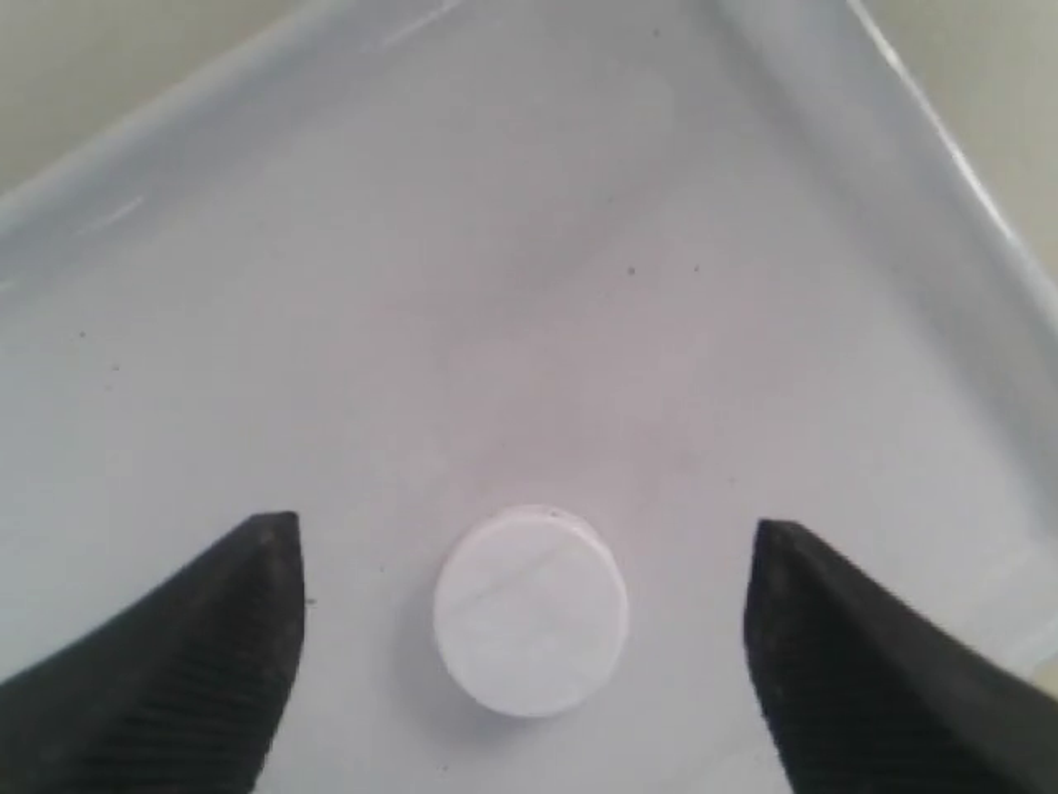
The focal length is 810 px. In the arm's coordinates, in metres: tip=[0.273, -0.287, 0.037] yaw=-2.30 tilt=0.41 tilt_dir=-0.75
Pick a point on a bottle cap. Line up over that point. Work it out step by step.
Bottle cap: at (531, 609)
Spot straight below the gripper: (532, 530)
Gap right in the picture ~ -0.001 m
Gap up in the picture ~ -0.016 m
Picture right, in the arm's axes = (cos(yaw), sin(yaw)) = (cos(-2.30), sin(-2.30)) = (-0.666, -0.746)
Picture up, in the arm's axes = (-sin(yaw), cos(yaw)) = (0.746, -0.666)
Move = gap right * picture right + gap up * picture up = -0.001 * (-0.666, -0.746) + (-0.016) * (0.746, -0.666) = (-0.011, 0.011) m
New position = tip + move = (0.273, -0.287) + (-0.011, 0.011) = (0.262, -0.276) m
Distance to move = sqrt((-0.011)**2 + 0.011**2) = 0.016 m
Already lined up (within 0.02 m)? 0.016 < 0.02, so yes
